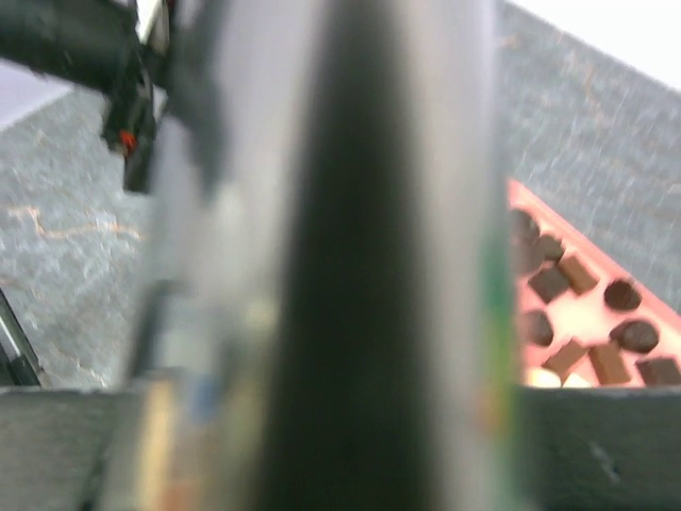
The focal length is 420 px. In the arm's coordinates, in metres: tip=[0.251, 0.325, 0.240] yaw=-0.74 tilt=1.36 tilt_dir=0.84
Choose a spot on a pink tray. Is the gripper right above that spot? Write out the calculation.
Pink tray: at (582, 318)
Spot straight below the gripper: (350, 408)
Offset right in the picture ~ 0.208 m
Offset up in the picture ~ 0.070 m
Picture right, in the arm's axes = (cos(yaw), sin(yaw)) = (cos(-0.74), sin(-0.74)) = (0.738, -0.674)
Picture up, in the arm's axes = (-sin(yaw), cos(yaw)) = (0.674, 0.738)
Move = offset right * picture right + offset up * picture up = 0.208 * (0.738, -0.674) + 0.070 * (0.674, 0.738) = (0.201, -0.089) m
New position = tip + move = (0.251, 0.325) + (0.201, -0.089) = (0.452, 0.236) m
Length of the move = sqrt(0.201**2 + (-0.089)**2) = 0.220 m
Lined up (within 0.02 m)? 0.220 >= 0.02, so no
